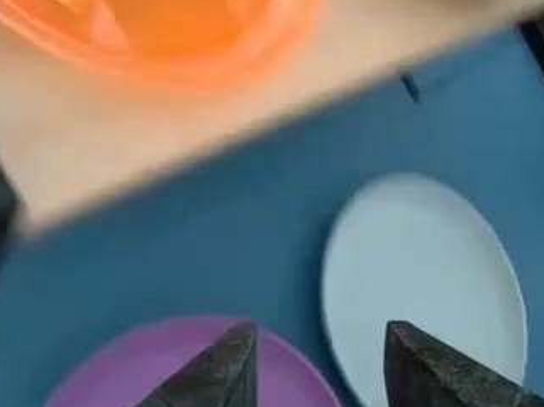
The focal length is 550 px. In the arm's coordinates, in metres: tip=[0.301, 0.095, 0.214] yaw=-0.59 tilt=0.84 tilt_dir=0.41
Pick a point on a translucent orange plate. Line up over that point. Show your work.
Translucent orange plate: at (178, 14)
Going straight down, the gripper lands at: (101, 400)
Offset right in the picture ≈ -0.019 m, ignoring height (the point only appears right of the landing spot because of the viewpoint)
Offset up in the picture ≈ 0.118 m
Picture right, in the arm's axes = (cos(yaw), sin(yaw)) = (cos(-0.59), sin(-0.59)) = (0.831, -0.556)
Picture up, in the arm's axes = (-sin(yaw), cos(yaw)) = (0.556, 0.831)
Move = offset right × picture right + offset up × picture up = -0.019 × (0.831, -0.556) + 0.118 × (0.556, 0.831) = (0.050, 0.109) m
Goal = tip + move = (0.301, 0.095) + (0.050, 0.109) = (0.351, 0.204) m
Distance to move = √(0.050² + 0.109²) = 0.120 m
Lined up before moving (within 0.02 m)? 0.120 ≥ 0.02, so no
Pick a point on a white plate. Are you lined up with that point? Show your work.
White plate: at (419, 270)
Going straight down, the gripper lands at: (101, 400)
Offset right in the picture ≈ 0.218 m
Offset up in the picture ≈ 0.098 m
Picture right, in the arm's axes = (cos(yaw), sin(yaw)) = (cos(-0.59), sin(-0.59)) = (0.831, -0.556)
Picture up, in the arm's axes = (-sin(yaw), cos(yaw)) = (0.556, 0.831)
Move = offset right × picture right + offset up × picture up = 0.218 × (0.831, -0.556) + 0.098 × (0.556, 0.831) = (0.236, -0.040) m
Goal = tip + move = (0.301, 0.095) + (0.236, -0.040) = (0.537, 0.055) m
Distance to move = √(0.236² + (-0.040)²) = 0.239 m
Lined up (within 0.02 m)? 0.239 ≥ 0.02, so no
